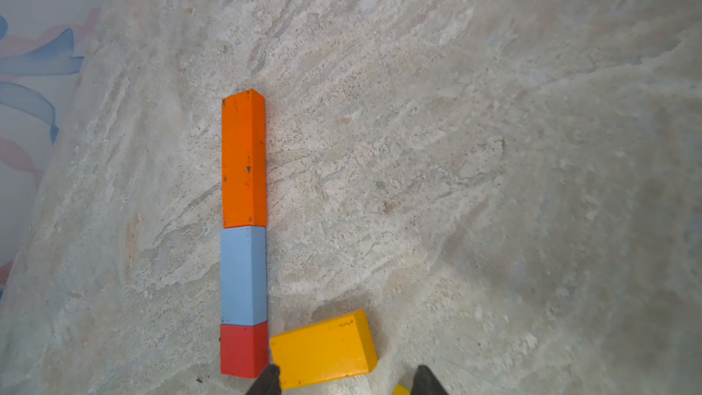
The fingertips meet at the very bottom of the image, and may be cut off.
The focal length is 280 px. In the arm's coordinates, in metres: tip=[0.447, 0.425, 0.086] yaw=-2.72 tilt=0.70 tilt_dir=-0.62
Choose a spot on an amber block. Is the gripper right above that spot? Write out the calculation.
Amber block: at (324, 350)
Where the gripper would land: (397, 333)
Gap right in the picture: about -0.039 m
Gap up in the picture: about -0.010 m
Picture right, in the arm's axes = (cos(yaw), sin(yaw)) = (cos(-2.72), sin(-2.72)) = (-0.912, -0.409)
Picture up, in the arm's axes = (-sin(yaw), cos(yaw)) = (0.409, -0.912)
Move = gap right * picture right + gap up * picture up = -0.039 * (-0.912, -0.409) + (-0.010) * (0.409, -0.912) = (0.031, 0.025) m
New position = tip + move = (0.447, 0.425) + (0.031, 0.025) = (0.478, 0.450) m
Distance to move = sqrt(0.031^2 + 0.025^2) = 0.040 m
Lined up (within 0.02 m)? 0.040 >= 0.02, so no
